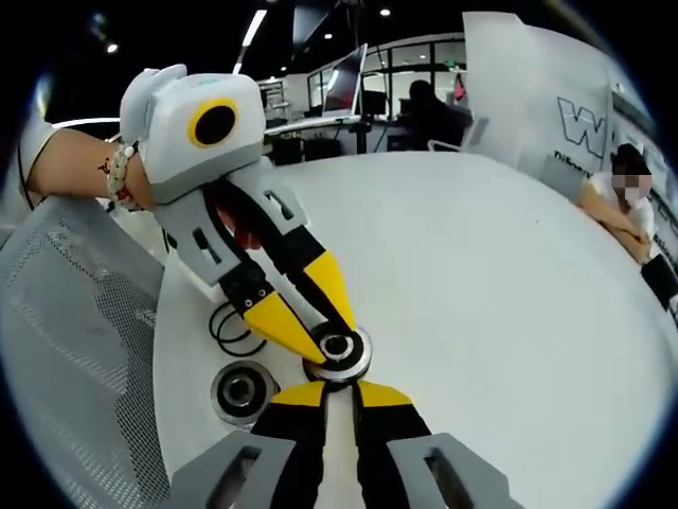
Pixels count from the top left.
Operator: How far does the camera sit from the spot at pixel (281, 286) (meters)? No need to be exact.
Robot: 0.19
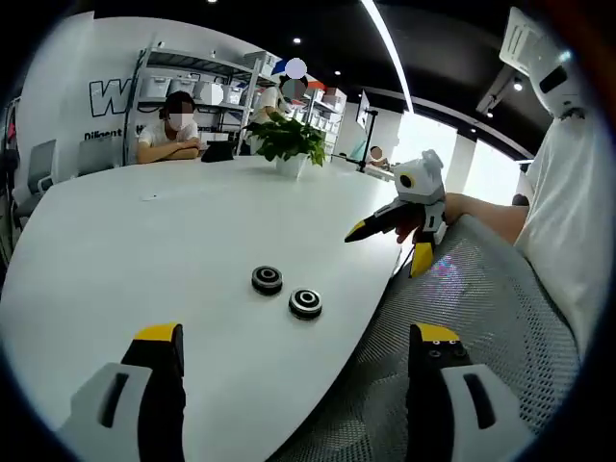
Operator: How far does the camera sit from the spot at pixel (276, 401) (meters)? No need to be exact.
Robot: 0.14
